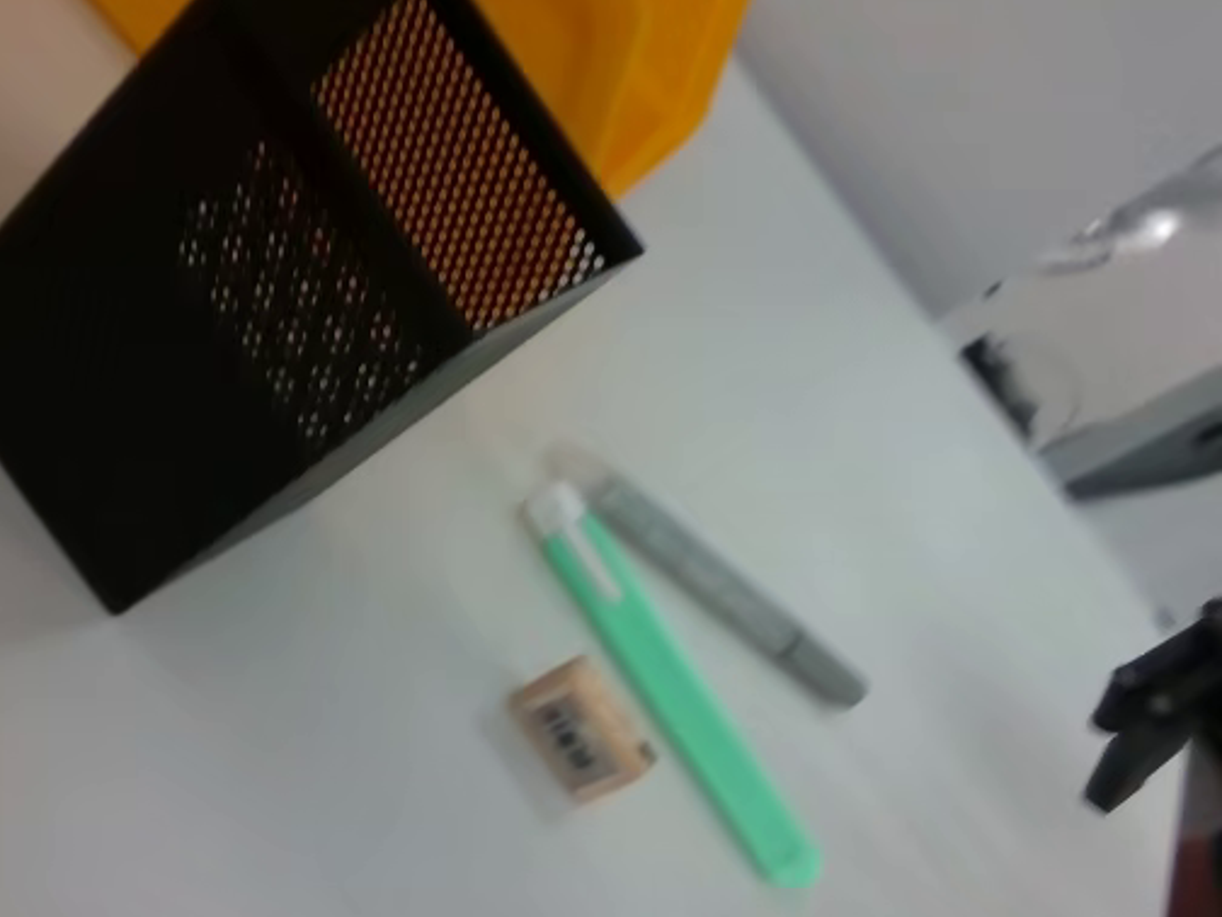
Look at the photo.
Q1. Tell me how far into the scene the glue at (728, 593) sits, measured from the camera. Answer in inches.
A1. Roughly 17.5 in from the viewpoint.

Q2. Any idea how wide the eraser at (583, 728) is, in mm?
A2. roughly 25 mm

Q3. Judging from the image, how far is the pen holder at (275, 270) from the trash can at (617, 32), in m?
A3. It's about 0.120 m.

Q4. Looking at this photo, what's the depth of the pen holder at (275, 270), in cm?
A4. The pen holder at (275, 270) sits about 24.7 cm away.

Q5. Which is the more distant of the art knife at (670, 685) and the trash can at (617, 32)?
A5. The art knife is more distant.

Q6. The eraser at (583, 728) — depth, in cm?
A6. About 35.7 cm from the camera.

